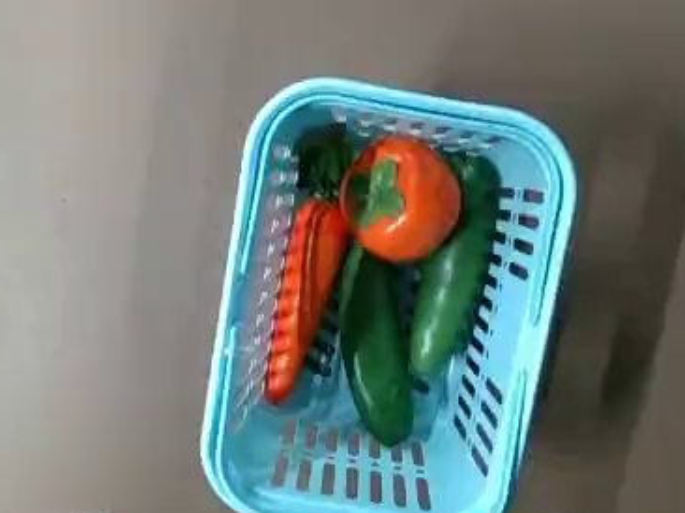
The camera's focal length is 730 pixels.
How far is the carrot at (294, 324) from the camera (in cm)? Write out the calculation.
Physical span ~ 16.7 cm
Edges: (273, 401), (329, 203)
Span in the image = sqrt((329 - 273)**2 + (401 - 203)**2) = 206 px
Depth = focal length * physical span / span in the image = 730 * 16.7 / 206 = 59.2 cm
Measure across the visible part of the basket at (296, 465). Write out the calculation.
Physical span ~ 19.9 cm
Edges: (223, 288), (546, 340)
Span in the image = sqrt((546 - 223)**2 + (340 - 288)**2) = 327 px
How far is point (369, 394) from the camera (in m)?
0.556
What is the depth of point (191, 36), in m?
0.559
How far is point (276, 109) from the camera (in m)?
0.421
